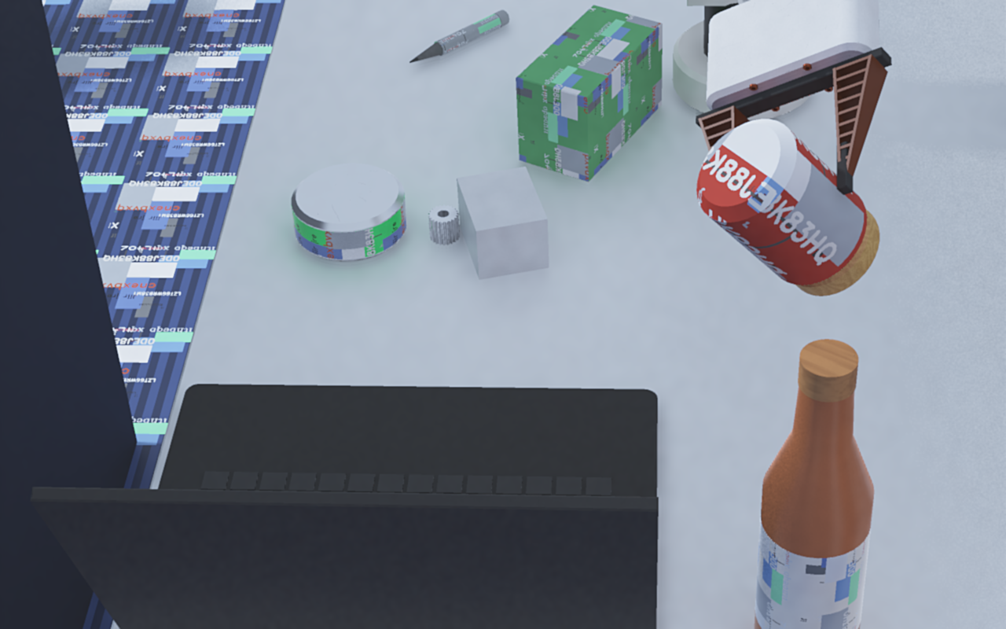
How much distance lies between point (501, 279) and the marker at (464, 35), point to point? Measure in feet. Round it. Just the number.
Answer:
1
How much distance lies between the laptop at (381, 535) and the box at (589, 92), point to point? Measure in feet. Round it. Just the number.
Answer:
2
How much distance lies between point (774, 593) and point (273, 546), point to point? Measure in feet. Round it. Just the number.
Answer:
1
